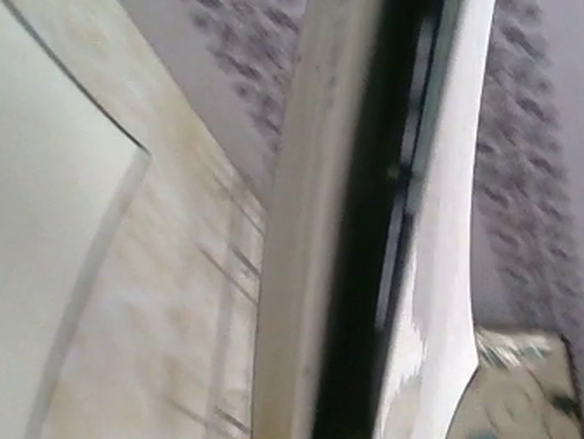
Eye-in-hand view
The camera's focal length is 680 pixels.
Prompt: The spot at (19,129) vs the spot at (480,224), which is nearer the lens? Reply in plain English.
Response: The spot at (19,129) is closer.

Prompt: How distant is the spot at (259,212) from the spot at (19,129)? Reply in plain English.
Response: Roughly 0.259 meters.

Prompt: Need the farther of the spot at (250,104) and the spot at (550,229) from the camera. Reply in plain English.
Response: The spot at (550,229), by depth.

Prompt: How far does the camera sit from the spot at (259,212)? Reply in plain English.
Response: 0.561 meters, roughly.

Prompt: Which one is more in the foreground, the spot at (527,98) or the spot at (532,233)? Reply in plain English.
Response: The spot at (527,98) is closest.

